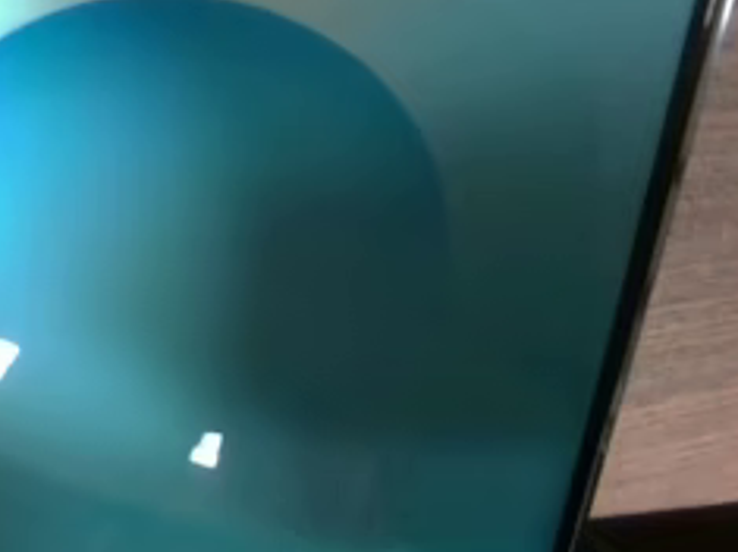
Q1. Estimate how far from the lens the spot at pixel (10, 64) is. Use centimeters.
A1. 6.2 centimeters from the camera.

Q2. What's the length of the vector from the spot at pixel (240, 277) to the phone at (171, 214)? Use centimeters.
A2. Looks like 0.7 centimeters.

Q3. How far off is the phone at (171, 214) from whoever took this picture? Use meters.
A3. Estimated at 0.069 meters.

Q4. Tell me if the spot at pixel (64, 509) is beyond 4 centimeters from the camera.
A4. yes

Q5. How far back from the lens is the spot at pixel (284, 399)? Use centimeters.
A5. Depth: 7.9 centimeters.

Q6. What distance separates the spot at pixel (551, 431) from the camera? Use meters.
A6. It's roughly 0.088 meters from the lens.

